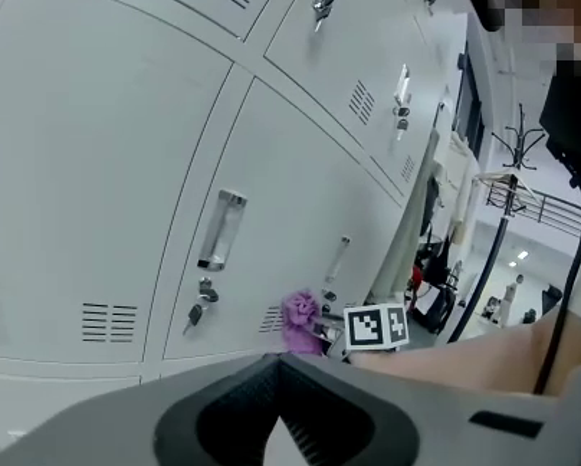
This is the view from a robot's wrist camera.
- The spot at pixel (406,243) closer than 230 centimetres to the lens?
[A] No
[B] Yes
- [B] Yes
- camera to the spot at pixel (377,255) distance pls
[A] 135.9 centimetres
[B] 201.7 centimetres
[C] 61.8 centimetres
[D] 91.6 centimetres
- [C] 61.8 centimetres
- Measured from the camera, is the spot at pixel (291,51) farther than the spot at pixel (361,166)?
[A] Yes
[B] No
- [B] No
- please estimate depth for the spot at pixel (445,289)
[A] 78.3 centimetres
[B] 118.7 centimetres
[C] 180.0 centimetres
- [C] 180.0 centimetres
